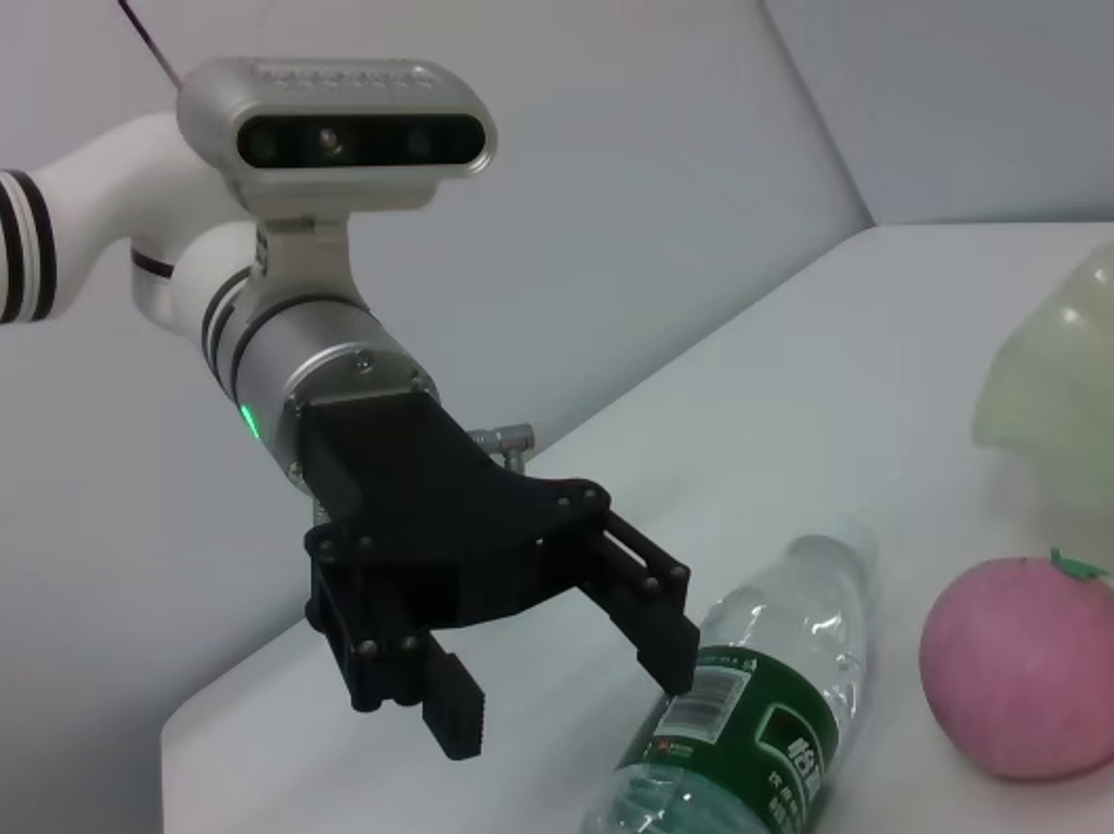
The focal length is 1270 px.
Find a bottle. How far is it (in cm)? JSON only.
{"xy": [692, 830], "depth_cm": 35.2}
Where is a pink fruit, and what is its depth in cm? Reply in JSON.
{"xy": [1037, 673], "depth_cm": 34.8}
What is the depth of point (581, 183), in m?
0.853
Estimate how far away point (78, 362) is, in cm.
77.8
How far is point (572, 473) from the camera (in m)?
0.800
